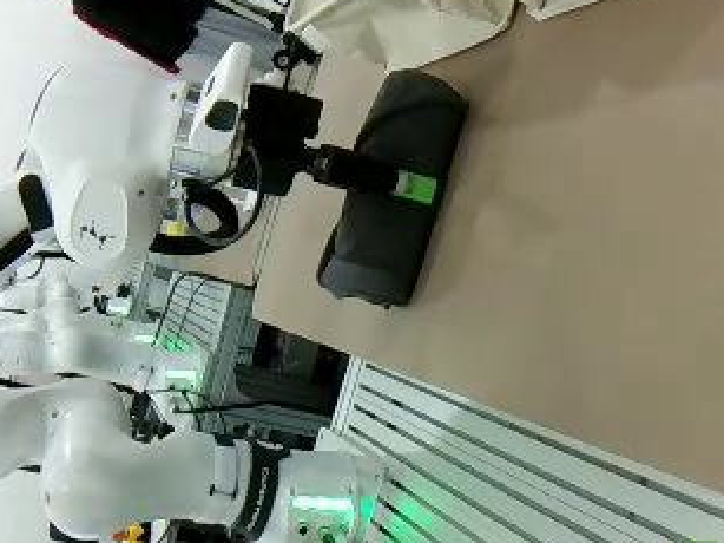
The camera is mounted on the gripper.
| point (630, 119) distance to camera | 53.6 cm |
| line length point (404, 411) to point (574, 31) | 54.4 cm |
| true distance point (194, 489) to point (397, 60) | 54.4 cm |
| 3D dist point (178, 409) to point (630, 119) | 169.8 cm |
